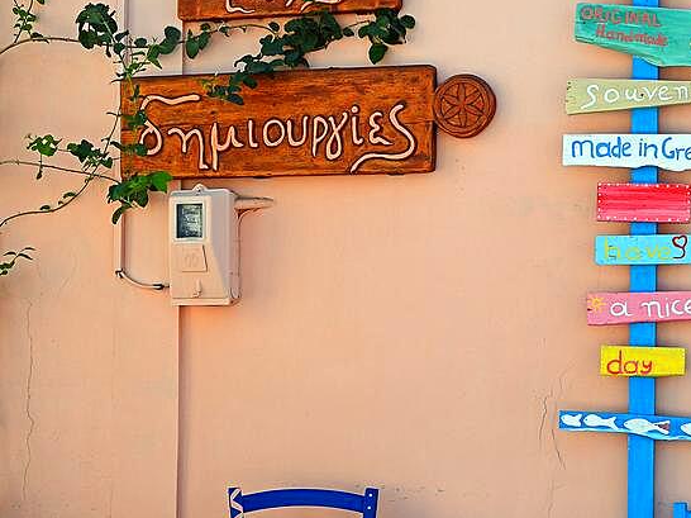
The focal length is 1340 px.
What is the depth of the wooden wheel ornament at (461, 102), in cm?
448.8
